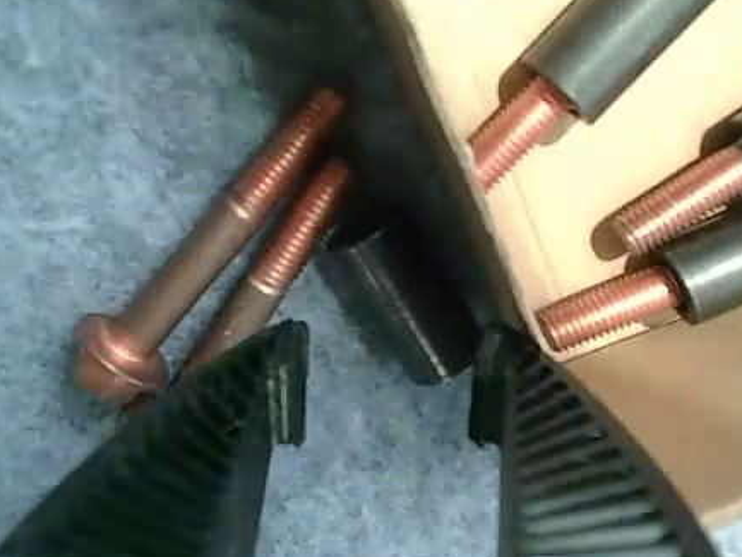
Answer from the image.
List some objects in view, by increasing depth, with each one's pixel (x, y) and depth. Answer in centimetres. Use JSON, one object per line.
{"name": "copper-colored bolt", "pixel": [119, 360], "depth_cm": 14.8}
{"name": "copper-colored bolt", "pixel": [251, 305], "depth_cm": 15.2}
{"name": "copper-colored bolt", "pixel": [588, 314], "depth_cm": 15.9}

